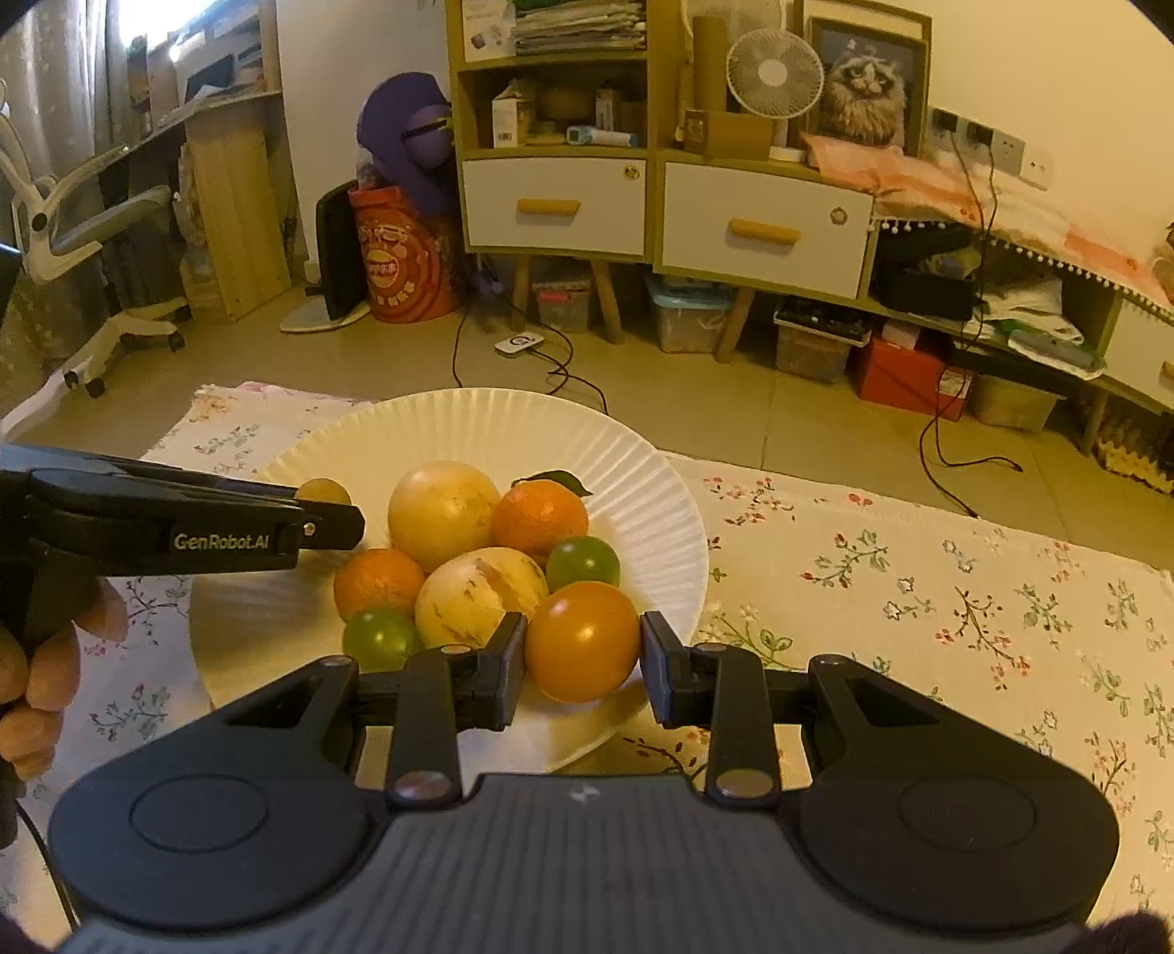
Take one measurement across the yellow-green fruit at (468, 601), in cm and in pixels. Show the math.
Actual size ≈ 4.7 cm
Opposite edges: (419, 631), (534, 562)
Apparent size = sqrt((534 - 419)^2 + (631 - 562)^2) = 134 px
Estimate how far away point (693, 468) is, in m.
0.29
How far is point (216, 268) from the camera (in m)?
1.25
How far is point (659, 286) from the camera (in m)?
1.00
